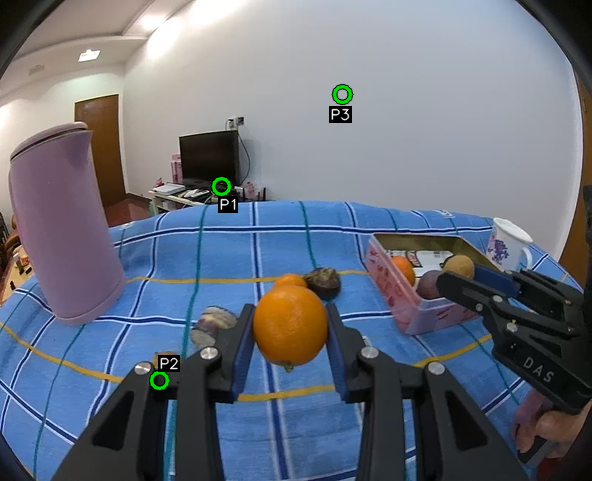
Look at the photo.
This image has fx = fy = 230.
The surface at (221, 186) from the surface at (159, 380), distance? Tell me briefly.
Roughly 1.82 m in a straight line.
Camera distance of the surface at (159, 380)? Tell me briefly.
Around 0.06 m.
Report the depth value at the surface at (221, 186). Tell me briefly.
Roughly 1.71 m.
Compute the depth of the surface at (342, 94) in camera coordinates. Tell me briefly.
Somewhere near 1.11 m.
